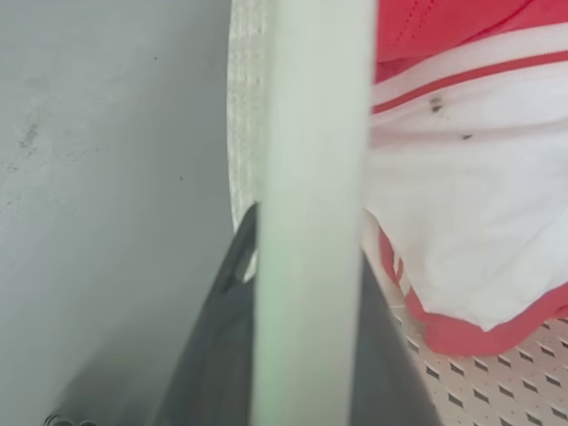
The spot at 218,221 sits 45.1 centimeters from the camera.
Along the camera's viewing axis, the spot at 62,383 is 45.5 centimeters out.
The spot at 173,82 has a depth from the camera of 41.3 centimeters.
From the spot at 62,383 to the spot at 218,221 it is 19.4 centimeters.
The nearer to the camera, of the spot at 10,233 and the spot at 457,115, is the spot at 457,115.
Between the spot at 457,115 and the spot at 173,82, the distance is 26.7 centimeters.
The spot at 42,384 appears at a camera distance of 45.1 centimeters.
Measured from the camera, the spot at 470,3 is 19.0 centimeters away.
